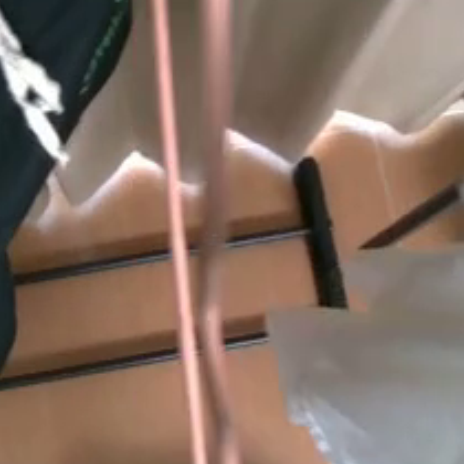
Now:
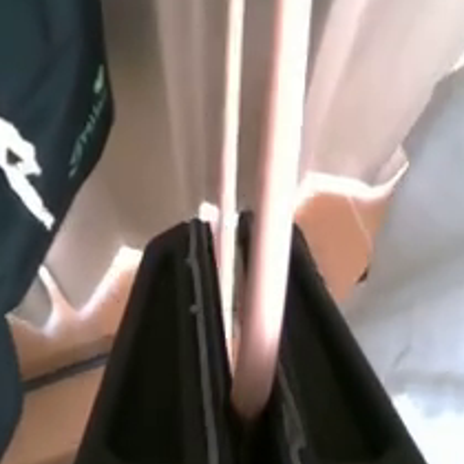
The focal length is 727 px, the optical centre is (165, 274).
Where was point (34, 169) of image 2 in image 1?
[54, 106]
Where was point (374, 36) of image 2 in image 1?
out of view
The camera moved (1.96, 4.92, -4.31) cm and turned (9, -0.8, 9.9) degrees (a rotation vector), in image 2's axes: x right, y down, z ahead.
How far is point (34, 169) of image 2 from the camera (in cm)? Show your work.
In image 1: (54, 106)
Lens distortion: small
With the camera's turn undone = (54, 106) rotated by (-9, 0.8, -9.9) degrees = (50, 243)
Shift in y = 243 − 169 = 74 px
Pixels from centre = 243 − 274 = -31 px
Depth = (focal length × move down − pixels from centre × move ahead) ÷ shift = (727 × 4.92 − (-31) × (-4.31)) ÷ 74 = (3576.84 − 133.61) ÷ 74 = 3443.23 ÷ 74 = 46.5 cm
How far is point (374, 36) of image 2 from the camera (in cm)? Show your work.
In image 1: out of view, so can't triangulate
Depth by eye ≈ 95.7 cm
